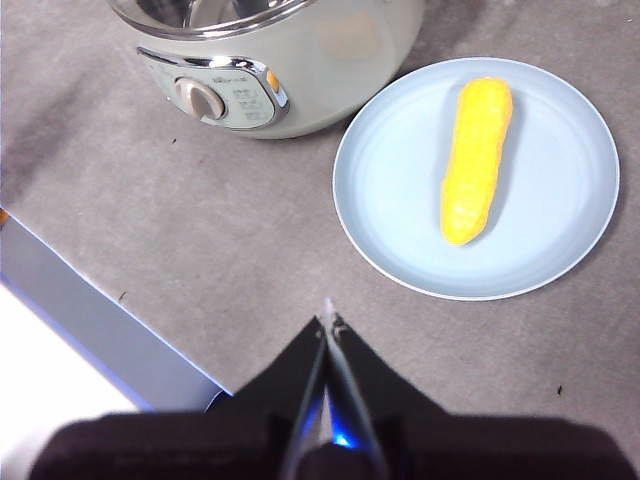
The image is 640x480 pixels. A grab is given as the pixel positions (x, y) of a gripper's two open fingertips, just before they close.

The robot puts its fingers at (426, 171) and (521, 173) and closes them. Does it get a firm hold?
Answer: Yes

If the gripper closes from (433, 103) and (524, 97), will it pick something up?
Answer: No

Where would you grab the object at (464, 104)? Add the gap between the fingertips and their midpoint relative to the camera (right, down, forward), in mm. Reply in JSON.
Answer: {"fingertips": [[435, 167], [513, 174]], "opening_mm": 57, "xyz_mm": [111, -52, 346]}

